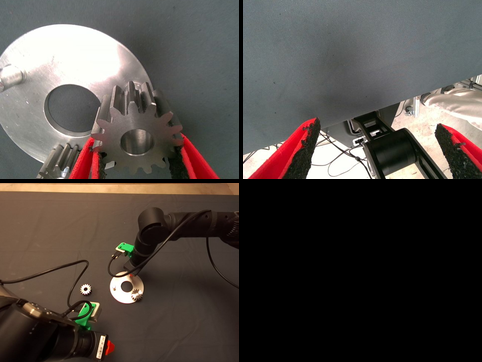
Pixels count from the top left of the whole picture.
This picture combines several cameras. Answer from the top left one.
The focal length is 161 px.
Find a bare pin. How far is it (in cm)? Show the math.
Location: (5, 77)
Edges: (1, 68), (8, 88)
Span in the image = √((8 − 1)² + (88 − 68)²) = 21 px
Physical span ≈ 1.4 cm
Depth = focal length × physical span ÷ span in the image = 161 × 1.4 ÷ 21 = 10.7 cm
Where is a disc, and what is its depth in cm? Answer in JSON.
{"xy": [70, 60], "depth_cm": 11.8}
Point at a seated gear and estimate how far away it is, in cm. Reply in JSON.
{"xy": [59, 172], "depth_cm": 12.6}
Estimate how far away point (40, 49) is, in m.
0.115
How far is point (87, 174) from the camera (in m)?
0.071
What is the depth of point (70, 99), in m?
0.137
